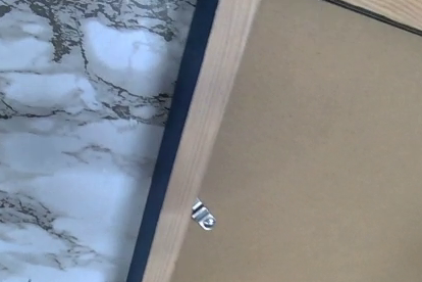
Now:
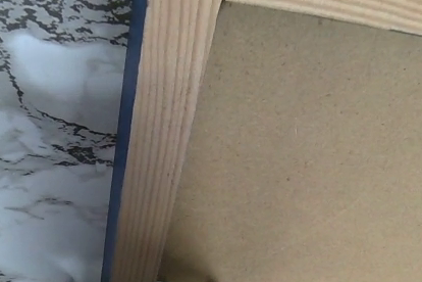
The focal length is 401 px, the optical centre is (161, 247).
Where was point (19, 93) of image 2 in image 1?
[85, 62]
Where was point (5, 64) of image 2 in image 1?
[79, 41]
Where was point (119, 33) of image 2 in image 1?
[155, 24]
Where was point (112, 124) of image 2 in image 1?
[145, 89]
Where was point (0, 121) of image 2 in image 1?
[69, 81]
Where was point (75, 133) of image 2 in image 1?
[119, 94]
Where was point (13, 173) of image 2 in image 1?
[72, 123]
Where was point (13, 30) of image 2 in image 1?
[88, 17]
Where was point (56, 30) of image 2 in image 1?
[115, 19]
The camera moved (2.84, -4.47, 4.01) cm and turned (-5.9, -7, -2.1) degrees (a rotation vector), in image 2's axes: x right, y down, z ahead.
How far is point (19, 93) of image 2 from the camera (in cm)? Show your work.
In image 1: (85, 62)
Lens distortion: small
Corrected for the turn = (85, 62) rotated by (5.9, 7, 2.1) degrees = (140, 11)
Parallax in x = 140 - 19 = 121 px
Pixels from centre = 140 - 161 = -21 px
Depth = (focal length · move right - pixels from centre · move ahead) / parallax = (401 · 2.84 - (-21) · 4.01) / 121 = (1138.84 - (-84.21)) / 121 = 1223.05 / 121 = 10.1 cm
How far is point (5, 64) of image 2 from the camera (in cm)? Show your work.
In image 1: (79, 41)
Lens distortion: small
Corrected for the turn = (79, 41) rotated by (5.9, 7, 2.1) degrees = (134, -12)
Parallax in x = 134 - 5 = 129 px
Pixels from centre = 134 - 161 = -27 px
Depth = (focal length · move right - pixels from centre · move ahead) / parallax = (401 · 2.84 - (-27) · 4.01) / 129 = (1138.84 - (-108.27)) / 129 = 1247.11 / 129 = 9.7 cm
